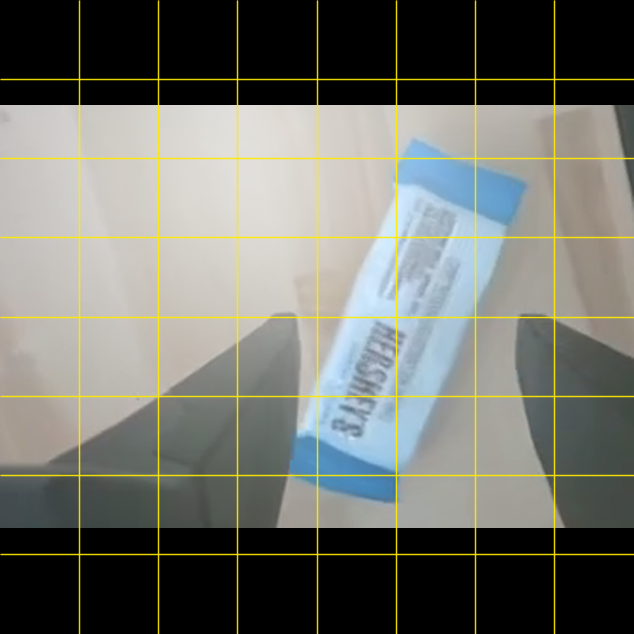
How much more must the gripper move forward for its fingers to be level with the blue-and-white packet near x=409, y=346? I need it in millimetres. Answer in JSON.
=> {"estimate_mm": 38}
